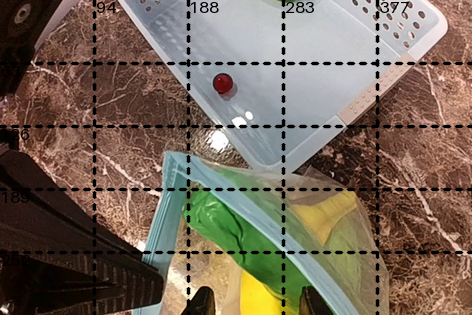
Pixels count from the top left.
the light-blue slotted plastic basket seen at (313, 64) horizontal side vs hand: right
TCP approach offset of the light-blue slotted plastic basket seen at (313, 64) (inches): 9.1
